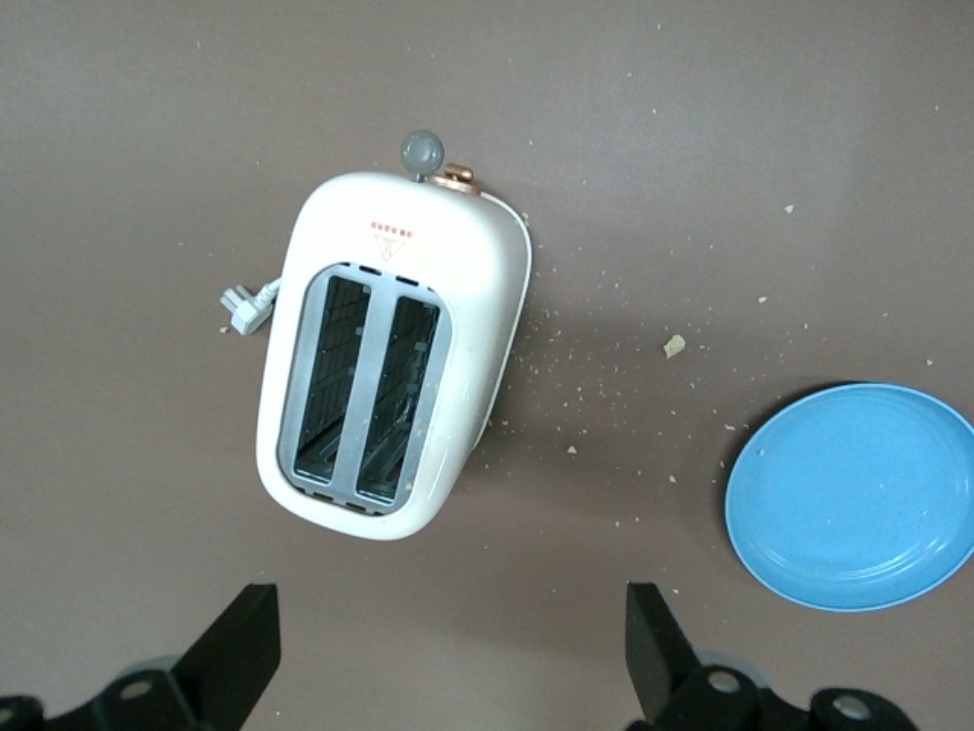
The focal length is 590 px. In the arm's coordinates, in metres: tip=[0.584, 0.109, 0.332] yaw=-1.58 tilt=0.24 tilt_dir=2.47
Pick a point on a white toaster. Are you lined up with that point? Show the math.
White toaster: at (390, 375)
Going straight down, the gripper lands at: (540, 334)
Offset right in the picture ≈ -0.082 m
Offset up in the picture ≈ 0.006 m (measured parallel to the ground, though from here the point appears below the landing spot)
Picture right, in the arm's axes = (cos(yaw), sin(yaw)) = (cos(-1.58), sin(-1.58)) = (-0.009, -1.000)
Picture up, in the arm's axes = (-sin(yaw), cos(yaw)) = (1.000, -0.009)
Move = offset right · picture right + offset up · picture up = -0.082 · (-0.009, -1.000) + 0.006 · (1.000, -0.009) = (0.007, 0.082) m
Goal = tip + move = (0.584, 0.109) + (0.007, 0.082) = (0.591, 0.191) m
Distance to move = √(0.007² + 0.082²) = 0.082 m
Lined up (within 0.02 m)? 0.082 ≥ 0.02, so no
